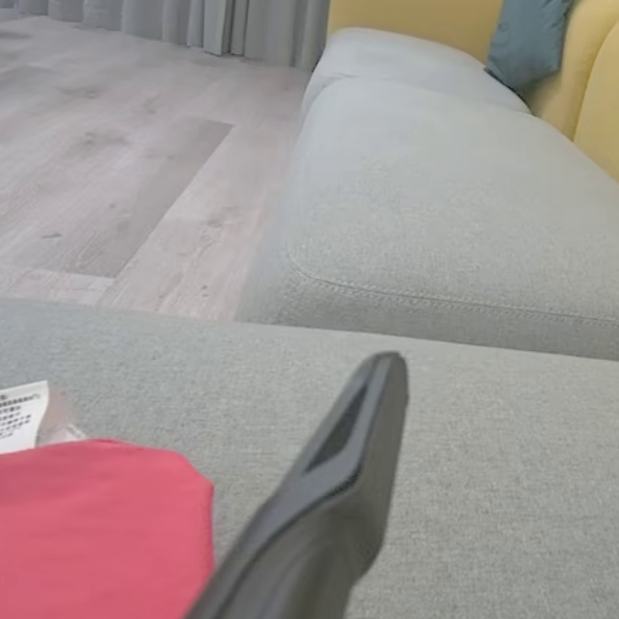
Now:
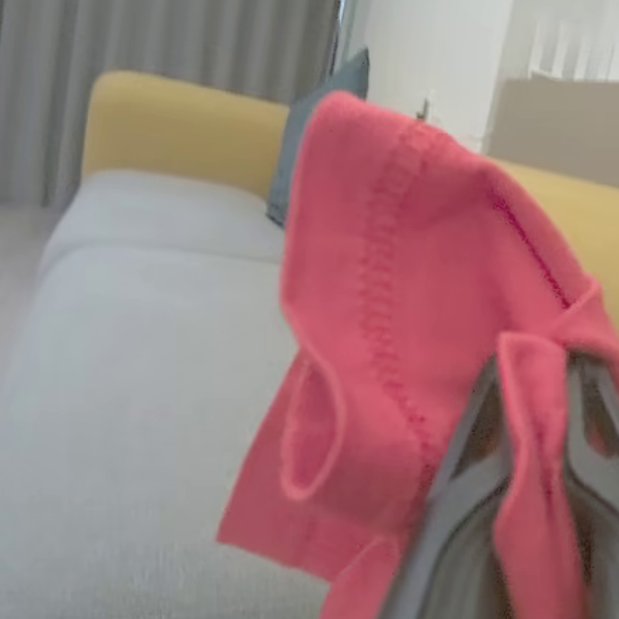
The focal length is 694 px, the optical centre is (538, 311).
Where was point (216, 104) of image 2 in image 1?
out of view
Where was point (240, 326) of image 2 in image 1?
[474, 137]
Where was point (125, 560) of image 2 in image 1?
[408, 256]
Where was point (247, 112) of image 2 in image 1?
out of view
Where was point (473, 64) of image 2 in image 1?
out of view
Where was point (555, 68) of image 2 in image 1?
out of view
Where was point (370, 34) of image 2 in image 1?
out of view
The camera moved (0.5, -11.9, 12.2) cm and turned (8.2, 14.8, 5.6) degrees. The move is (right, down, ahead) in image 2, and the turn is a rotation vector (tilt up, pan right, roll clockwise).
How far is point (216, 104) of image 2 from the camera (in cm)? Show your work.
In image 1: out of view, so can't triangulate
Depth by eye ≈ 251.9 cm
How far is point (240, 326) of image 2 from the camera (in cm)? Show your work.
In image 1: (474, 137)
Lens distortion: small
Corrected for the turn = (474, 137) rotated by (-8.2, -14.8, -5.6) degrees = (276, 249)
Shift in y = 249 - 326 = -77 px
Pixels from centre = 249 - 311 = -62 px
Depth = (focal length × move down - pixels from centre × move ahead) / shift = (694 × (-11.9) - (-62) × 12.2) / (-77) = (-8258.6 - (-756.4)) / (-77) = -7502.2 / (-77) = 97.4 cm
